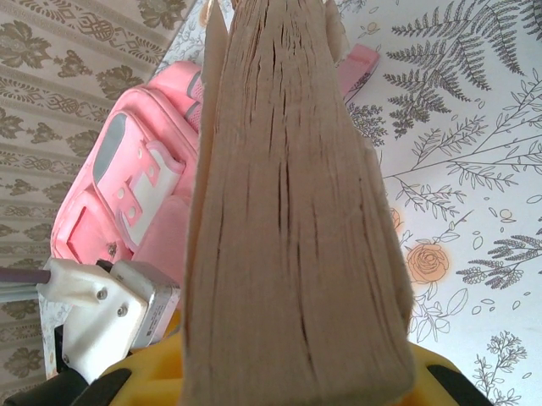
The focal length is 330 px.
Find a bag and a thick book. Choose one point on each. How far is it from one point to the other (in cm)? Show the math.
Bag: at (127, 178), depth ≈ 38.7 cm
Thick book: at (288, 212), depth ≈ 7.3 cm
Offset across the image ≈ 17.8 cm
Depth offset = 38.7 - 7.3 = 31.4 cm
Distance = √(offset across the image² + depth offset²) = √(17.8² + 31.4²) = 36.1 cm
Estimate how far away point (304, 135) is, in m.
0.082
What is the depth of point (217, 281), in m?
0.067
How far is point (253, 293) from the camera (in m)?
0.066
